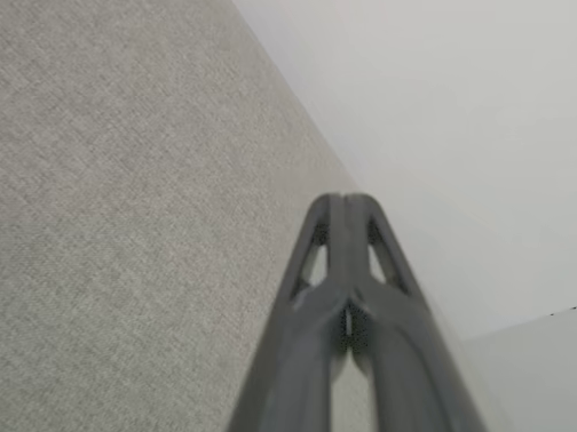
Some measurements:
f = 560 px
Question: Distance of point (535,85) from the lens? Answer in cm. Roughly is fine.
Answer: 60 cm

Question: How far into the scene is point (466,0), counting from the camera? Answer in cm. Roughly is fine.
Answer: 55 cm

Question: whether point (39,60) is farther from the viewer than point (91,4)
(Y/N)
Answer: N

